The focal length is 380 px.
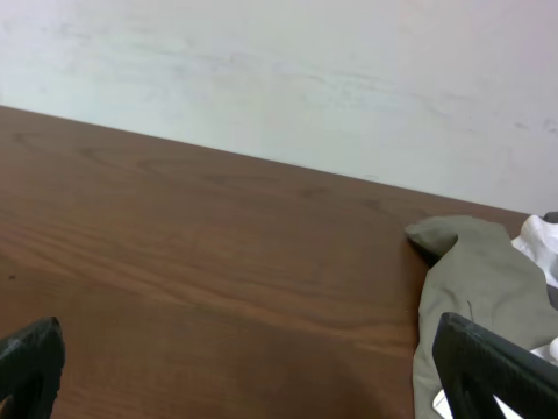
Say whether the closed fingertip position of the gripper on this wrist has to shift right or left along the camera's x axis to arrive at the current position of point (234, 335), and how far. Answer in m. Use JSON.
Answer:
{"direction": "left", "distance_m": 0.028}

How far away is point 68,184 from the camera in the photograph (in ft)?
1.455

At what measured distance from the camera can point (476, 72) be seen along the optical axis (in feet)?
1.754

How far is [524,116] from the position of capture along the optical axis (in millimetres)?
559

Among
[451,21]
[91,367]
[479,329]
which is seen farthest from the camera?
[451,21]

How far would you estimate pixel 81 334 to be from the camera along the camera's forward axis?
272 millimetres

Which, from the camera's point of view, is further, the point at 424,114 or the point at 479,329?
the point at 424,114

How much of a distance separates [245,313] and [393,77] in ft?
1.307

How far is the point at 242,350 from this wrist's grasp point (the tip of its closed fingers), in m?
0.212

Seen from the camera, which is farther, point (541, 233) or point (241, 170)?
point (241, 170)

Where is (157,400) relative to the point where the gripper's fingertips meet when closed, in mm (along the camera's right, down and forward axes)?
(-72, 93, 149)

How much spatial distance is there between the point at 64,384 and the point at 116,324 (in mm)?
58

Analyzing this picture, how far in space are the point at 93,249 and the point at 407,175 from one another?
1.542 feet

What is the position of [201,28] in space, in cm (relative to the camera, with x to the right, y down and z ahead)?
(-11.1, -25.8, 52.8)

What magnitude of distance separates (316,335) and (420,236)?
0.204m

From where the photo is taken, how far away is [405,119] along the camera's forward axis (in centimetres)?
57.0

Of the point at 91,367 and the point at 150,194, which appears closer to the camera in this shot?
the point at 91,367

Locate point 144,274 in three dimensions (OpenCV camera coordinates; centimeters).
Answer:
(-12.5, 6.0, 34.0)

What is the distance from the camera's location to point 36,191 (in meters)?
0.418

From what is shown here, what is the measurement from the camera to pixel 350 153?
602 millimetres

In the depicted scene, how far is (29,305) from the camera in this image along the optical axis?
284 millimetres

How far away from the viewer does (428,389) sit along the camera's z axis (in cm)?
29.4

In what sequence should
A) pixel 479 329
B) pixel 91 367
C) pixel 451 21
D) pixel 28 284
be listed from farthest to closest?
pixel 451 21, pixel 28 284, pixel 91 367, pixel 479 329

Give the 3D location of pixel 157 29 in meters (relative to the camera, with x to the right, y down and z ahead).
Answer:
(-0.178, -0.262, 0.533)

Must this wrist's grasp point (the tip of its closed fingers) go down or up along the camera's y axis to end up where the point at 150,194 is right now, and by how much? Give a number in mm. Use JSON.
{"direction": "up", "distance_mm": 52}

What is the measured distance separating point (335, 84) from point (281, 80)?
0.254ft

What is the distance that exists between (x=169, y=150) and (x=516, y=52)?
1.644 feet
